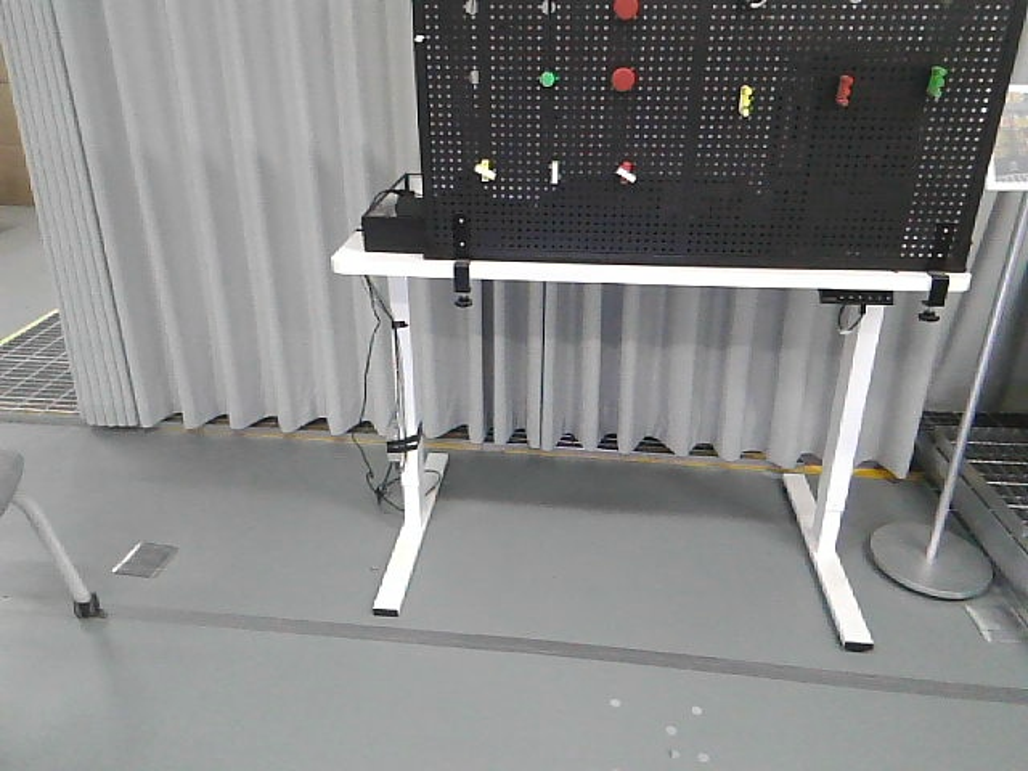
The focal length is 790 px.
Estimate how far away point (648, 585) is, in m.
1.958
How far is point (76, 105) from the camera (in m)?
2.165
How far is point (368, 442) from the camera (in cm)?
248.5
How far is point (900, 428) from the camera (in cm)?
227.5
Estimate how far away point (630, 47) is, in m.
1.317
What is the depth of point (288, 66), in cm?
213.9
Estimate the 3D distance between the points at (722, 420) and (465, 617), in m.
0.979
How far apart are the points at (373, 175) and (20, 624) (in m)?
1.388
